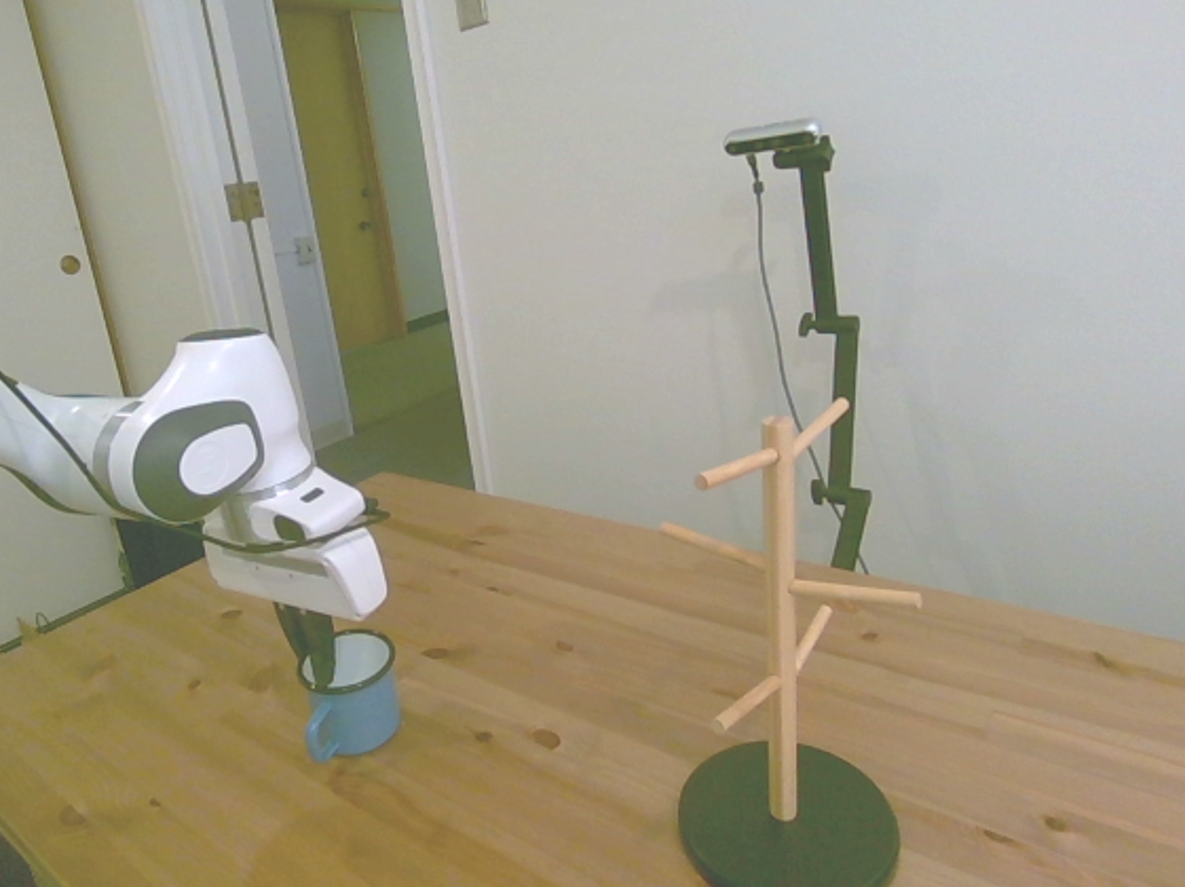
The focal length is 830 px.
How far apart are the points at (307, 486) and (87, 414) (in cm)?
18.0
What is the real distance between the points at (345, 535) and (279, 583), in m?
0.10
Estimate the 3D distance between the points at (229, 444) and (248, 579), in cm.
19.7
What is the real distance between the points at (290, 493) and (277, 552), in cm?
6.8
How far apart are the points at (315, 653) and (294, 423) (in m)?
0.22
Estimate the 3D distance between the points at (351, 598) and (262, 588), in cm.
11.9
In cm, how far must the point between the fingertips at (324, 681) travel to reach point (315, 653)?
4.6
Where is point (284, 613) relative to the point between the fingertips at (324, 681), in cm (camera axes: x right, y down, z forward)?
-3.2, -7.1, -2.4
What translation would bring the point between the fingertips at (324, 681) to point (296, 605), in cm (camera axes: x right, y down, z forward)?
-1.6, -8.3, -4.0
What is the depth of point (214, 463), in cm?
61.9
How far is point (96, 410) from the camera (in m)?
0.64
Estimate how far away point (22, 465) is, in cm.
63.2
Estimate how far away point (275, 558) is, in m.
0.74
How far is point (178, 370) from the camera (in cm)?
64.4
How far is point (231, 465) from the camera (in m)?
0.63
